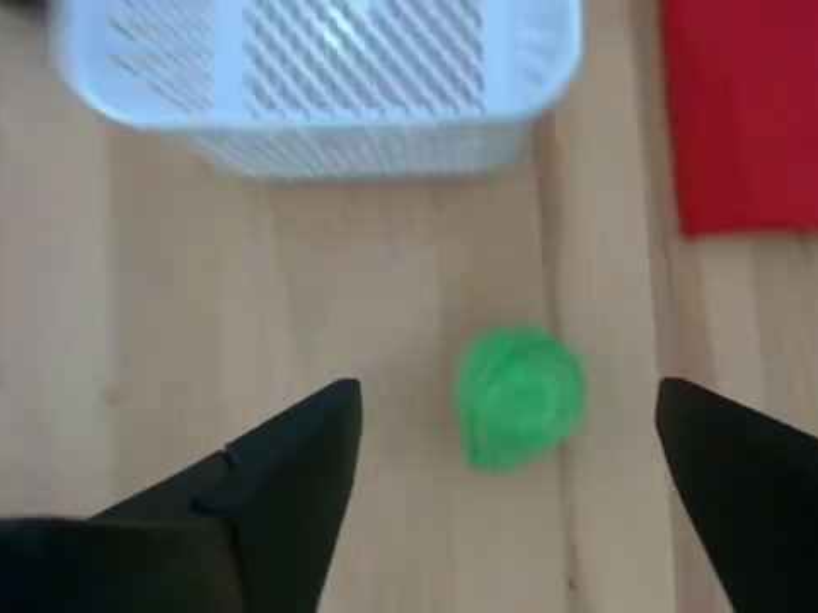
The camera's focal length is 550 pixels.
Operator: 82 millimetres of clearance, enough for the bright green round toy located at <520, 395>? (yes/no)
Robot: yes
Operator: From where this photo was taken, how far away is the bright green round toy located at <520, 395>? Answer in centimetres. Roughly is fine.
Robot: 20
